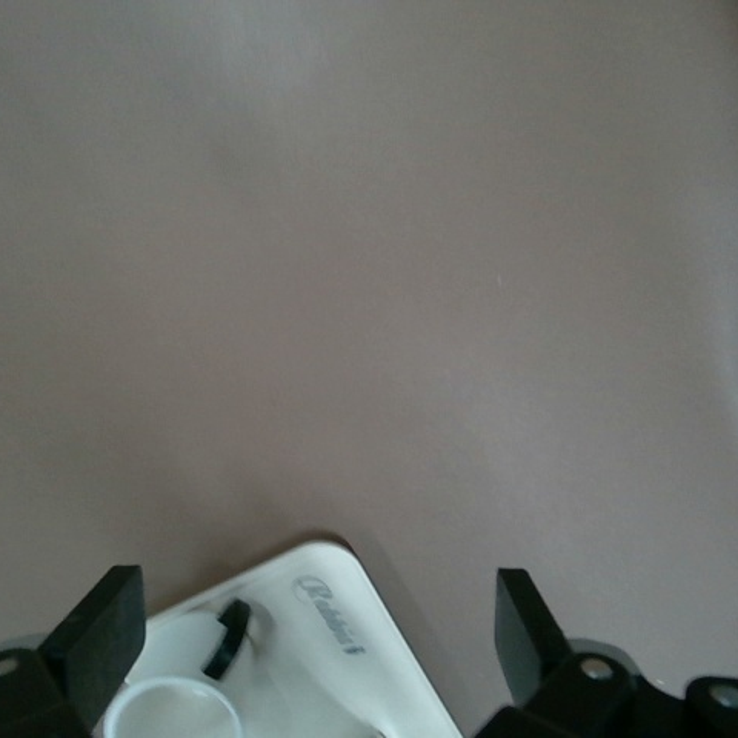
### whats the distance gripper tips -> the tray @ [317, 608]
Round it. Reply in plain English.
Straight-line range from the fingertips to the tray @ [317, 608]: 35 centimeters.

